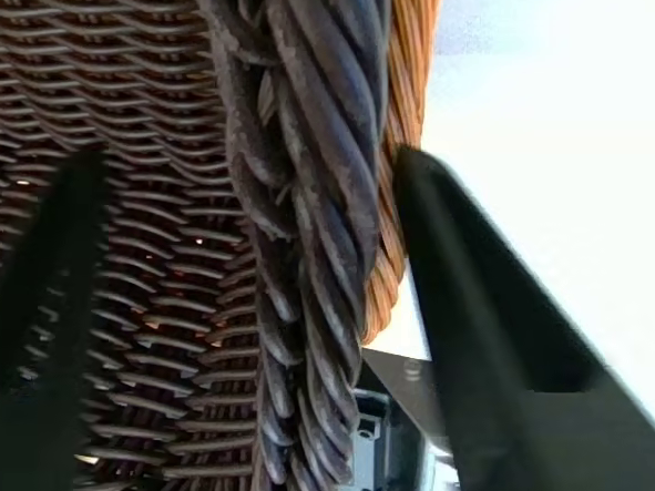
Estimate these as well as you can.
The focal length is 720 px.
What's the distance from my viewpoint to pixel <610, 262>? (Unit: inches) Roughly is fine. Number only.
11
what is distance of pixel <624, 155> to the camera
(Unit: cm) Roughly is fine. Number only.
25
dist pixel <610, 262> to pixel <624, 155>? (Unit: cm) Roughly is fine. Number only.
5
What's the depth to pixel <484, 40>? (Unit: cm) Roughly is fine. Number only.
23
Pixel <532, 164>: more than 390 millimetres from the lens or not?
No.
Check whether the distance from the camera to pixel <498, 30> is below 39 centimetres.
Yes.
